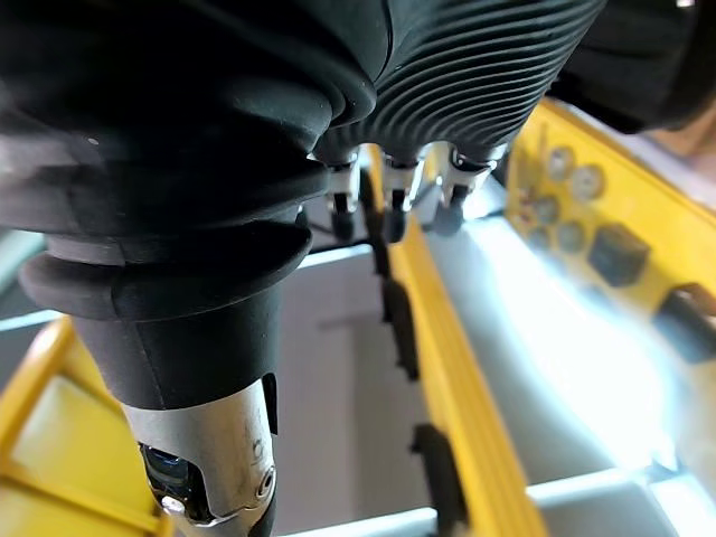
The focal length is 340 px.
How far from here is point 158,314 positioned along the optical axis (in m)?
0.061

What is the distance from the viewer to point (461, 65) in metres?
0.085

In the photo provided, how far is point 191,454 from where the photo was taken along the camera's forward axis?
0.084 metres

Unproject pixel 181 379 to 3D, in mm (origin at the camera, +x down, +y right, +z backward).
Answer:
(22, -37, -74)

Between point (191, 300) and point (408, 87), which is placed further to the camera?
point (408, 87)

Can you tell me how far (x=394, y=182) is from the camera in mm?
176

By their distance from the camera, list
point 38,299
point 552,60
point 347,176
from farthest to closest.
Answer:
point 347,176
point 552,60
point 38,299

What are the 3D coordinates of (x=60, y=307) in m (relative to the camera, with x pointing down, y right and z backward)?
(0.005, -0.052, -0.061)

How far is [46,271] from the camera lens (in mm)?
61

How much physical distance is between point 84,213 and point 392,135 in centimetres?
9.5

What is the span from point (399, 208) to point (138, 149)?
16.1 cm

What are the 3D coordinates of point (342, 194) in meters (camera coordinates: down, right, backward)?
(-0.045, -0.003, -0.173)

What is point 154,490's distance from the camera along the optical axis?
9.2cm

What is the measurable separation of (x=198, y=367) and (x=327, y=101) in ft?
0.199

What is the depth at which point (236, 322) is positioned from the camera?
73 millimetres

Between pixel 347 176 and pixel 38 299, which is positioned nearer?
pixel 38 299

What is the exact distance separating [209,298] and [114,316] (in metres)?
0.017

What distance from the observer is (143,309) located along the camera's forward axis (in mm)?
60

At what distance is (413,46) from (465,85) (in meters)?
0.026

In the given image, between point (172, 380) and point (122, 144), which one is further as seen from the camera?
point (172, 380)

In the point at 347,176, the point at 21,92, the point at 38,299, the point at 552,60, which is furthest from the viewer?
the point at 347,176

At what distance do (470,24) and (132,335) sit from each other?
96 millimetres

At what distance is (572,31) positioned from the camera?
7.8cm
